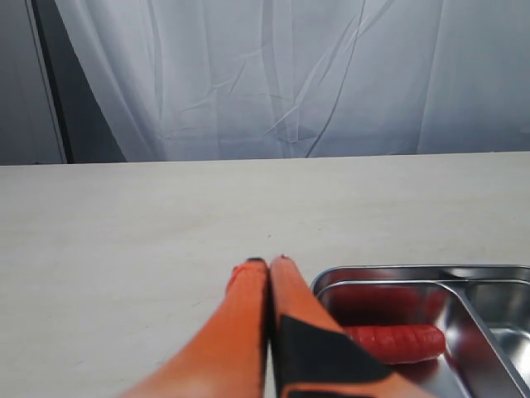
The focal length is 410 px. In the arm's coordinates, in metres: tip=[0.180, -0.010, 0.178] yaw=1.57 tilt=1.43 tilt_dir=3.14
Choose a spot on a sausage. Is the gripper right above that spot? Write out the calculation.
Sausage: pixel (403, 343)
Going straight down, the gripper lands: below the image
Offset right in the image ≈ 0.117 m
Offset up in the image ≈ 0.131 m
Image right, in the arm's axes = (cos(yaw), sin(yaw)) = (cos(1.57), sin(1.57)) = (0.001, 1.000)
Image up, in the arm's axes = (-sin(yaw), cos(yaw)) = (-1.000, 0.001)
Move = offset right · image right + offset up · image up = 0.117 · (0.001, 1.000) + 0.131 · (-1.000, 0.001) = (-0.131, 0.117) m
Goal = tip + move = (0.180, -0.010) + (-0.131, 0.117) = (0.049, 0.107) m
Distance to move = √((-0.131)² + 0.117²) = 0.176 m
Lined up (within 0.02 m)? 0.176 ≥ 0.02, so no
